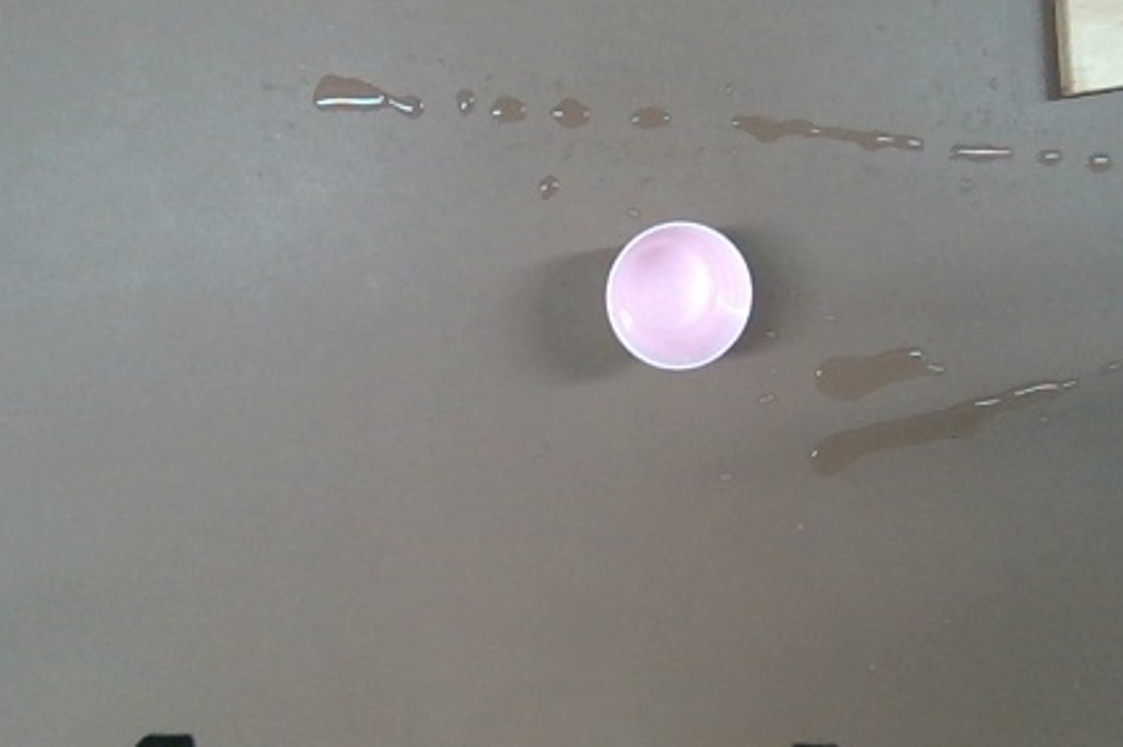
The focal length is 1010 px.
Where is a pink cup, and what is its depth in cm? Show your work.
Location: (680, 286)
Opposite edges: (679, 221), (679, 369)
Apparent span = 369 - 221 = 148 px
Real span ≈ 8.8 cm
Depth = focal length × real span / apparent span = 1010 × 8.8 / 148 = 60.1 cm
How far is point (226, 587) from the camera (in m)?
0.650
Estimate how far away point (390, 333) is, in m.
0.616
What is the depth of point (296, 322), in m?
0.616
